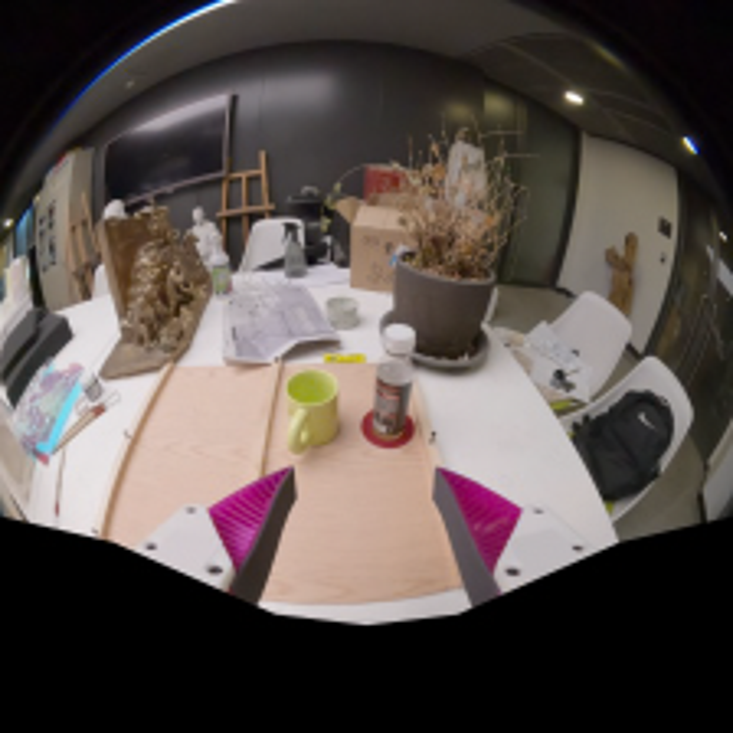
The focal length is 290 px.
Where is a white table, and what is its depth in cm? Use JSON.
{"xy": [525, 410], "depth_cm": 52.6}
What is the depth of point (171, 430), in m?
0.423
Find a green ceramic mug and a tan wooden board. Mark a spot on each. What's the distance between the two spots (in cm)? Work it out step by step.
Green ceramic mug: at (312, 407), depth ≈ 38.1 cm
Tan wooden board: at (197, 443), depth ≈ 41.2 cm
Difference in the image plane ≈ 22.8 cm
Depth difference = 41.2 - 38.1 = 3.1 cm
Total distance = √(difference in the image plane² + depth difference²) = √(22.8² + 3.1²) = 23.0 cm
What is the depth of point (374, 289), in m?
0.926
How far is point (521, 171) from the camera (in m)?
2.324
